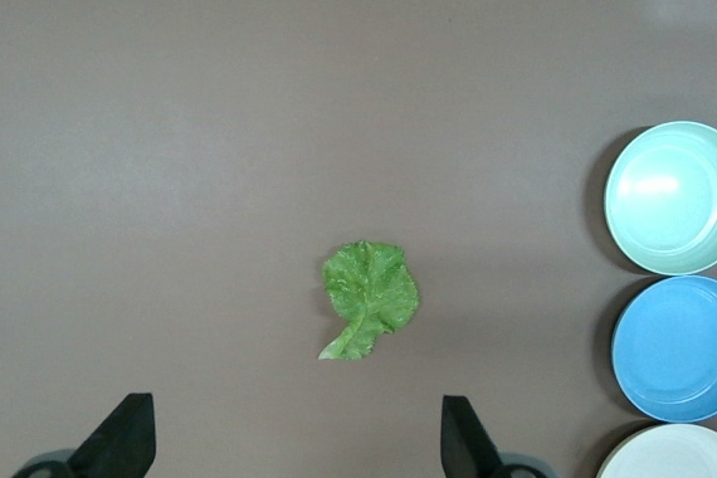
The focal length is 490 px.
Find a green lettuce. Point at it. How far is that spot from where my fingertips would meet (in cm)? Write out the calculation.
Where the fingertips would meet: pixel (297, 423), depth: about 16.4 cm
Green lettuce: pixel (370, 287), depth: about 61.9 cm
Ahead = object depth - fingertip depth = 61.9 - 16.4 = 45.5 cm
Right of the fingertips: about 6.3 cm
Down from the fingertips: about -0.1 cm
Straight-line distance = sqrt(ahead^2 + right^2 + down^2) = sqrt(45.5^2 + 6.3^2 + (-0.1)^2) = 45.9 cm
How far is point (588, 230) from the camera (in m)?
0.644
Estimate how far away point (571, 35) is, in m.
0.628
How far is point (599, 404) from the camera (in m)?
0.658
